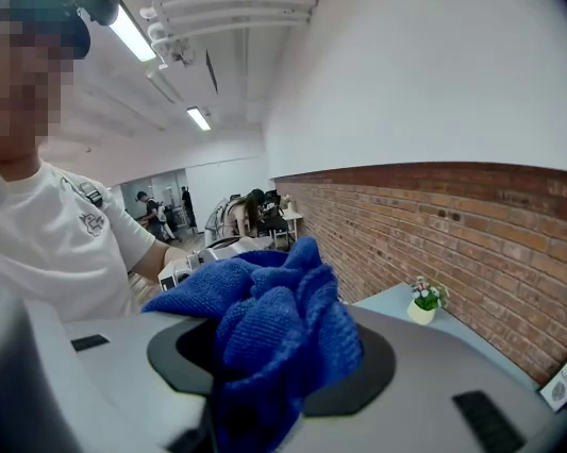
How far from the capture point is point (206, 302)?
7.4 centimetres

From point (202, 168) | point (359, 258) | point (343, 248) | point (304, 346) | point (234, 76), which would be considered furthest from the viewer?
point (202, 168)

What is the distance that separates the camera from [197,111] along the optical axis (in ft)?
7.481

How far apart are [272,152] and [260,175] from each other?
4.378ft

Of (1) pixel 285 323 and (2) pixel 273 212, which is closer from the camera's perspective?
(1) pixel 285 323

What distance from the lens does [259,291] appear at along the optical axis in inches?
3.11

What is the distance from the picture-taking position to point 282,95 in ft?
6.166

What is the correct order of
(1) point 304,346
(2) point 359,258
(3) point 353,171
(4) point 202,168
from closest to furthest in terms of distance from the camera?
(1) point 304,346, (3) point 353,171, (2) point 359,258, (4) point 202,168

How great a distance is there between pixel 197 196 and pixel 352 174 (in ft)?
14.753

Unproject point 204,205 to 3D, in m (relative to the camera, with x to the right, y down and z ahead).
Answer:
(-2.370, -0.617, 4.477)

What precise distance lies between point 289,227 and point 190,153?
3.720m

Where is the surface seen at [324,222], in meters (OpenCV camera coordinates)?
(0.483, -0.042, 1.841)

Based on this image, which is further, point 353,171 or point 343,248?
point 343,248

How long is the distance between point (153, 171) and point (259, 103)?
11.910 ft

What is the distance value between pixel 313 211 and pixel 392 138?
153.7 cm

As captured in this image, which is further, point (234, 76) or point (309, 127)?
point (234, 76)

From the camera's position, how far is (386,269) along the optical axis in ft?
3.206

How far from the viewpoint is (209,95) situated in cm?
183.1

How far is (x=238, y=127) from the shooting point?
13.387ft

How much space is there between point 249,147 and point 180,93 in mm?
2866

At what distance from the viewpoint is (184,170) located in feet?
13.831

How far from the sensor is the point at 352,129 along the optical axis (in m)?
0.844

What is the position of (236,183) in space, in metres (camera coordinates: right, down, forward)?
(-1.385, -1.279, 4.527)
